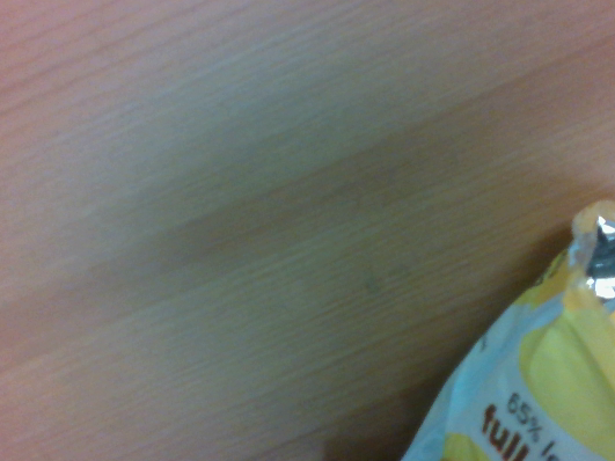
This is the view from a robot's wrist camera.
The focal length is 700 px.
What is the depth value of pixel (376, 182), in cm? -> Roughly 12.3 cm.
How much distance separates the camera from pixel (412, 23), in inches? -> Roughly 4.7 in.
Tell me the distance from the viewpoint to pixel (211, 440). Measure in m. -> Roughly 0.133 m.
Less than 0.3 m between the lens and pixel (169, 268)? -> Yes.
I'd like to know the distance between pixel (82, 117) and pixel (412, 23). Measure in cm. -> Roughly 5.9 cm.
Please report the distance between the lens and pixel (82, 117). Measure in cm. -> Roughly 12.2 cm.
